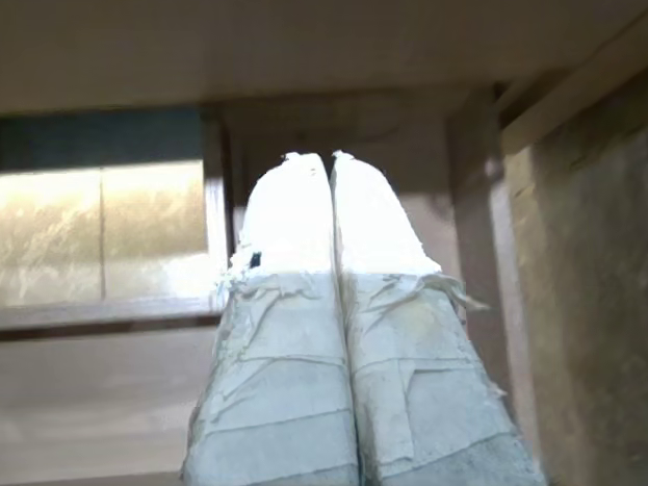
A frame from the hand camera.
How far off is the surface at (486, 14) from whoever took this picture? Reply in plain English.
Around 41.0 cm.

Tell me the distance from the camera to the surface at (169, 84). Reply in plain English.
It's roughly 46.6 cm from the lens.

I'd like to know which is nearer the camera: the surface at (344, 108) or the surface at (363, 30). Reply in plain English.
That's the surface at (363, 30).

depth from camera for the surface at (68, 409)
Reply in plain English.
Maybe 70.4 cm.

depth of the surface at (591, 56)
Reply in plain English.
Around 52.3 cm.

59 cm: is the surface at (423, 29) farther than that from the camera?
No.

